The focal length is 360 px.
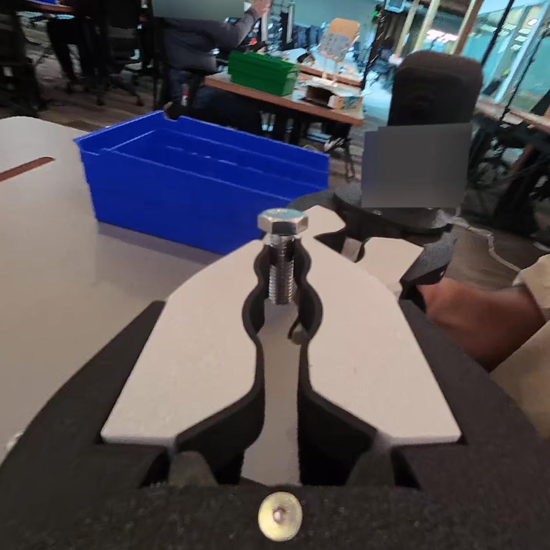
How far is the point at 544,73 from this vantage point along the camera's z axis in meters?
4.07

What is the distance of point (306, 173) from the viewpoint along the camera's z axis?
56.5 cm

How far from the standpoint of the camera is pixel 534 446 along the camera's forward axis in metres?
0.06

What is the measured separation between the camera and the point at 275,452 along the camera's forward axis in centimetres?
26.3

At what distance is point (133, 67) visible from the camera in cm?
461.4

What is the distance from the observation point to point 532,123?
2.12m

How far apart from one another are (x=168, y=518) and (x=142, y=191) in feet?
1.35

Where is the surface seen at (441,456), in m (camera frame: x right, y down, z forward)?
(0.028, 0.030, 0.060)

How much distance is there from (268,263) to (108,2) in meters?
3.83

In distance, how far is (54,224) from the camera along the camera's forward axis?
438 mm

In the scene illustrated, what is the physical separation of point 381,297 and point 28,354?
11.85 inches

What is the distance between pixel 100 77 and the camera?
3.33 m

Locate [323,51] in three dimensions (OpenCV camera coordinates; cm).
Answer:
(32.9, -152.1, 236.9)

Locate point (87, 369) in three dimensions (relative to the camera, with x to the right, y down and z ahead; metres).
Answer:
(-0.040, 0.020, 0.077)

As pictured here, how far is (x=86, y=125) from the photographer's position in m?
2.84
